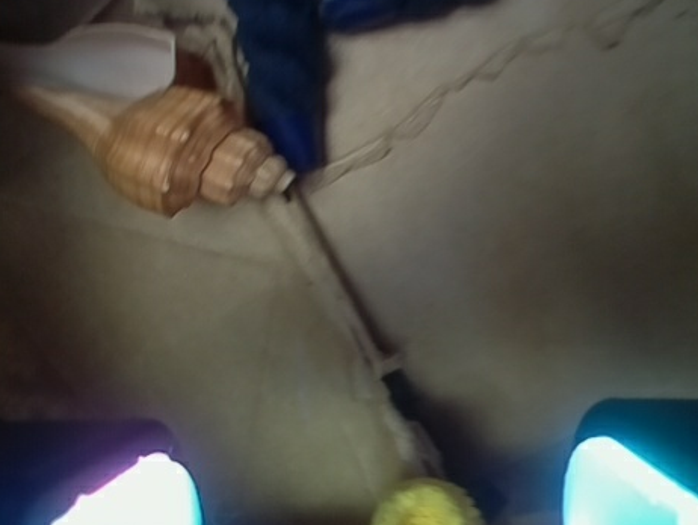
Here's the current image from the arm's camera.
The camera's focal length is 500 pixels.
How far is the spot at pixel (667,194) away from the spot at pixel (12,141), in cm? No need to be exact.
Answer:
About 18 centimeters
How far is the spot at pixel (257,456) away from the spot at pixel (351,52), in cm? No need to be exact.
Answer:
About 12 centimeters
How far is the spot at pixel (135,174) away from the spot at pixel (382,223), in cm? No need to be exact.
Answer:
About 6 centimeters
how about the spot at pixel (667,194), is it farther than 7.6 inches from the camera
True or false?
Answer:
False
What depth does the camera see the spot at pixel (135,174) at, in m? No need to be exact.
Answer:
About 0.11 meters
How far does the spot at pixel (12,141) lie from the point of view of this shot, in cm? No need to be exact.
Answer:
About 15 centimeters
